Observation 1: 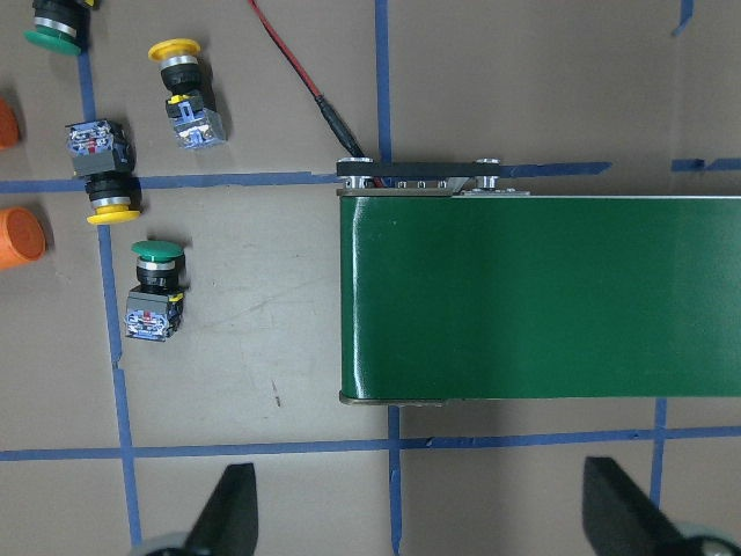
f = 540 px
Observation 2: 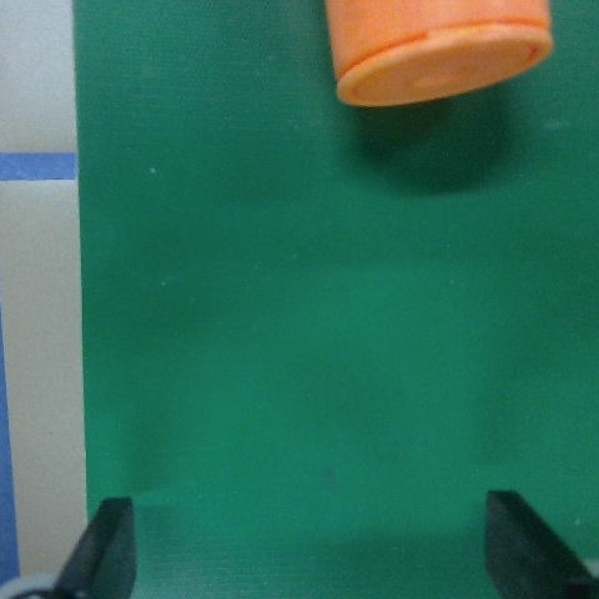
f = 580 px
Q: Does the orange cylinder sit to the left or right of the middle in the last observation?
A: right
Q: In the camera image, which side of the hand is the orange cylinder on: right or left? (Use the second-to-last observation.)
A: left
